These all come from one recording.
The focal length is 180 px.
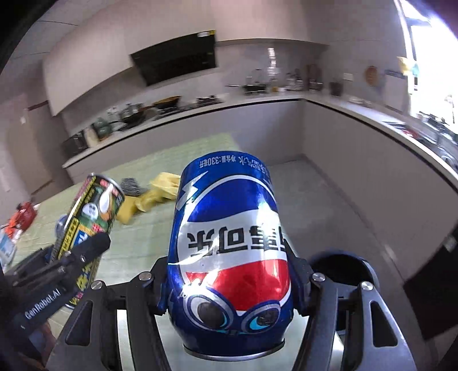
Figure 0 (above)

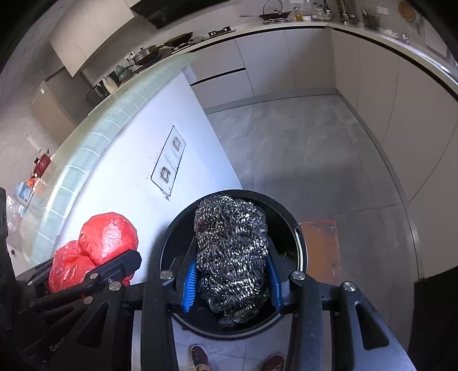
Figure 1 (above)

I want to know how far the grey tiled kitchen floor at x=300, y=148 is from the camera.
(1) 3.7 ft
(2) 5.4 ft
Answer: 1
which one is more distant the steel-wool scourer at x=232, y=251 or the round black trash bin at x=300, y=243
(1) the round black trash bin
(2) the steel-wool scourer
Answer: 1
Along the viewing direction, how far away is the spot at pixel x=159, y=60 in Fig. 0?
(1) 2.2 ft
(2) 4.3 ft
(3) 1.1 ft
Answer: 2
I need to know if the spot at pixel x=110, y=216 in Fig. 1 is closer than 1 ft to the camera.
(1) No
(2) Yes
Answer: 2
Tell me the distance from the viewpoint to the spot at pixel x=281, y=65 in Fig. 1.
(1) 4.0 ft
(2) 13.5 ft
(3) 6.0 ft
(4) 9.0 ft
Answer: 1
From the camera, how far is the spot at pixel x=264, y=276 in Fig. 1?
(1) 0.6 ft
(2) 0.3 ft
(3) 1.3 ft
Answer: 2
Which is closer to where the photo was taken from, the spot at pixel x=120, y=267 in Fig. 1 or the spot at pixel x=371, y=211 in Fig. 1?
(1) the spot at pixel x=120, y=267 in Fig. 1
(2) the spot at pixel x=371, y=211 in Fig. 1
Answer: 1
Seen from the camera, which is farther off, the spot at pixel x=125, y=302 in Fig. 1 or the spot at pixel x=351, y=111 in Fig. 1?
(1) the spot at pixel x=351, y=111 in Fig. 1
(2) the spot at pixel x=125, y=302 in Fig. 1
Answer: 1
